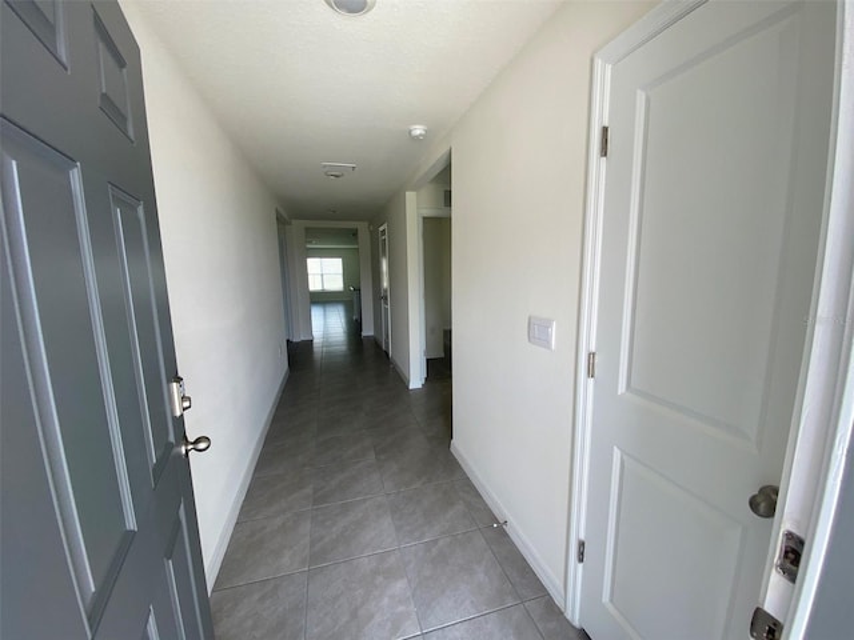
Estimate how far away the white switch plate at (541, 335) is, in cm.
152.3
